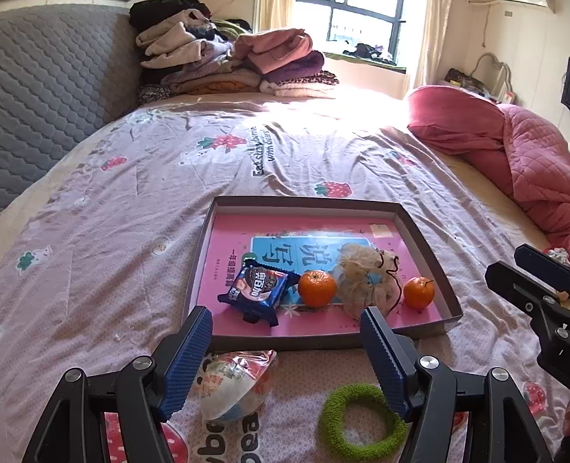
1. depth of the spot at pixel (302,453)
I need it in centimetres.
15.1 cm
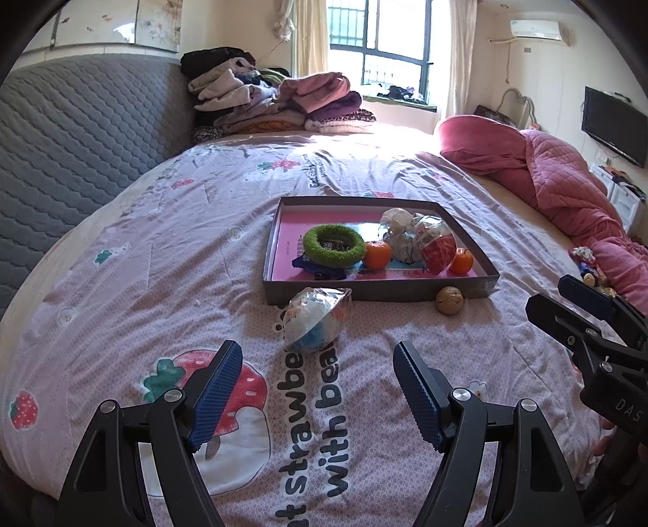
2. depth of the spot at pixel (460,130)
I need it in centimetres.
72.2 cm
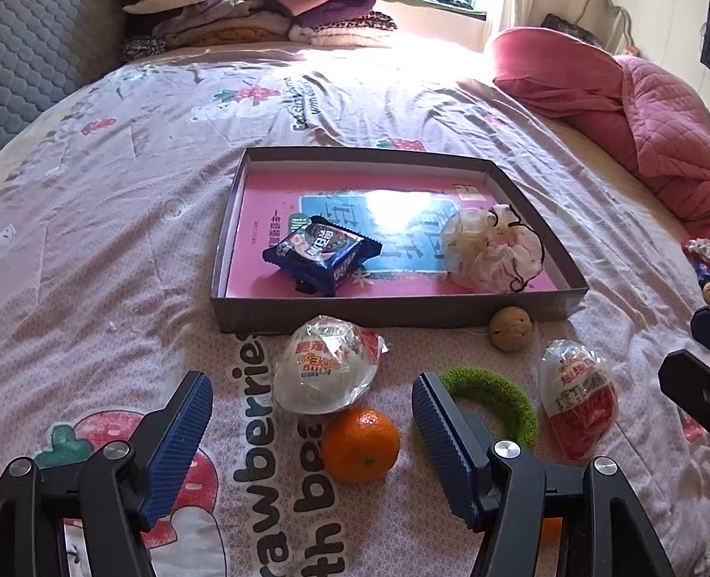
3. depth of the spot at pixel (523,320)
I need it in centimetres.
23.8 cm
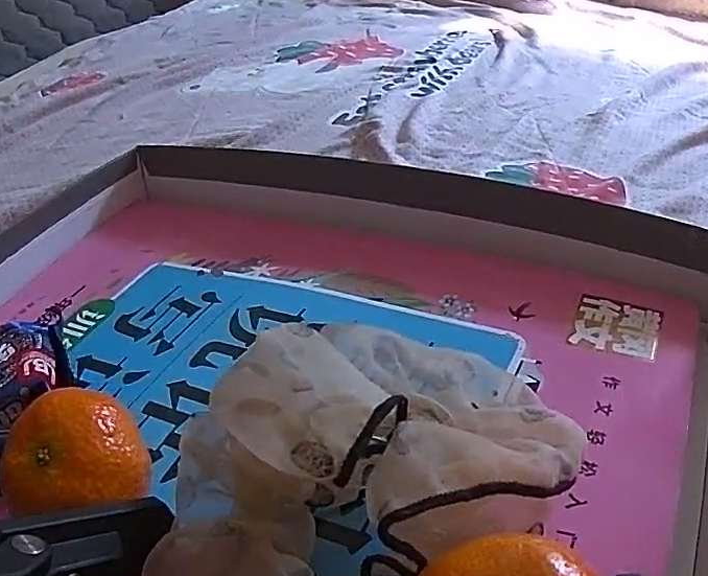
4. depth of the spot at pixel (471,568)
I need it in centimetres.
9.6 cm
